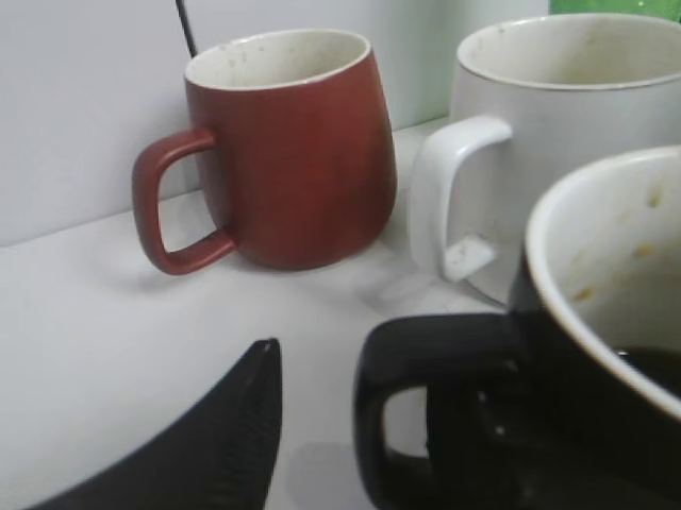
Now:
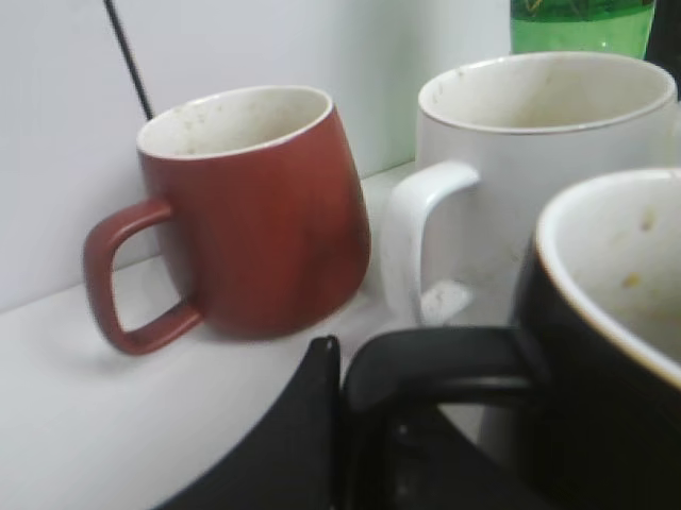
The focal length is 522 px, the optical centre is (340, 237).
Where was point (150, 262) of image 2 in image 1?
[186, 197]
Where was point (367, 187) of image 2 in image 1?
[398, 136]
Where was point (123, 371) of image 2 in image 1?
[162, 292]
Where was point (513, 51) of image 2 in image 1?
[558, 9]
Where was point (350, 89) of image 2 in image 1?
[390, 39]
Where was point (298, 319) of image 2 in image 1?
[324, 255]
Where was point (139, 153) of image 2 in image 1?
[186, 83]
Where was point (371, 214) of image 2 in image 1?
[401, 165]
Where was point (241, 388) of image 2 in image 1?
[267, 312]
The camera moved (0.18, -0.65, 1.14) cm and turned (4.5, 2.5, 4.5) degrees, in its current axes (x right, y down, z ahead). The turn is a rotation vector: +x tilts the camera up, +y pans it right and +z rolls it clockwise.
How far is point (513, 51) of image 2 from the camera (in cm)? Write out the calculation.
Match in image 1: (558, 9)
Lens distortion: small
Corrected for the turn = (558, 9) rotated by (-4.5, -2.5, -4.5) degrees = (509, 45)
Shift in y = 45 − 51 = -6 px, too small to triangulate
Depth ≈ 24.6 cm
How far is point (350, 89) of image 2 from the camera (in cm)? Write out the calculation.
Match in image 1: (390, 39)
Lens distortion: small
Corrected for the turn = (390, 39) rotated by (-4.5, -2.5, -4.5) degrees = (352, 83)
Shift in y = 83 − 89 = -6 px, too small to triangulate
Depth ≈ 30.5 cm
